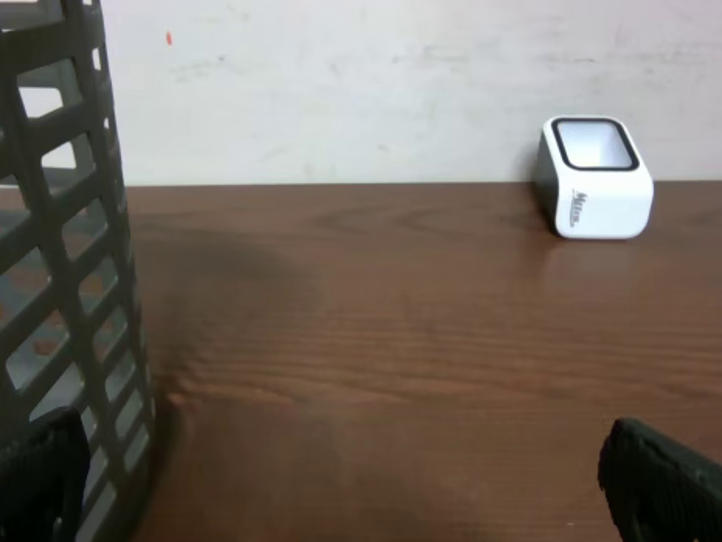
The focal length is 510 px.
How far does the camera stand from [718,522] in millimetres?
65

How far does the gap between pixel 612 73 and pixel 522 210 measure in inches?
7.07

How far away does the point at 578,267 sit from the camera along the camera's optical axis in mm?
451

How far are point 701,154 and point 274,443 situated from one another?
0.595 metres

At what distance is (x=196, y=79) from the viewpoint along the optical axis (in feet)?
1.807

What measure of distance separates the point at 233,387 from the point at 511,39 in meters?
0.449

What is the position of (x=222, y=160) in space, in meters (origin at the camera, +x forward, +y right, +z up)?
(0.600, -0.166, 0.132)

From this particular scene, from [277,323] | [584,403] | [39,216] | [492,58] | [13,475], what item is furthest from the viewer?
[492,58]

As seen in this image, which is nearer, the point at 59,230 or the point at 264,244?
the point at 59,230

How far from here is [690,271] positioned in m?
0.445

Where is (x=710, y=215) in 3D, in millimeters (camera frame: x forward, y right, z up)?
(537, 372, 60)

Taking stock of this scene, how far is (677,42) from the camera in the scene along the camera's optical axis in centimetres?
53.2

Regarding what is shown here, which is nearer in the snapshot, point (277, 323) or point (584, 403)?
point (584, 403)

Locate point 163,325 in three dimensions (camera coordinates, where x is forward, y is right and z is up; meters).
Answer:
(0.385, -0.152, -0.042)

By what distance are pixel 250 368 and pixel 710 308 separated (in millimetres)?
360

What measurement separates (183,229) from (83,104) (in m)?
0.370

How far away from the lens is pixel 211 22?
20.52 inches

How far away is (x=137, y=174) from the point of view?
60.8cm

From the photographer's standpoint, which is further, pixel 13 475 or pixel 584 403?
pixel 584 403

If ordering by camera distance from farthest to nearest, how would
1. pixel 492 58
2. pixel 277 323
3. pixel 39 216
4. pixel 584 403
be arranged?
pixel 492 58, pixel 277 323, pixel 584 403, pixel 39 216

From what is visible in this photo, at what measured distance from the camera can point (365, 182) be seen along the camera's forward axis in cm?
61.4

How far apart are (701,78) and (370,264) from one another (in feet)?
1.407

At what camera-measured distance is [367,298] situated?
1.357 ft
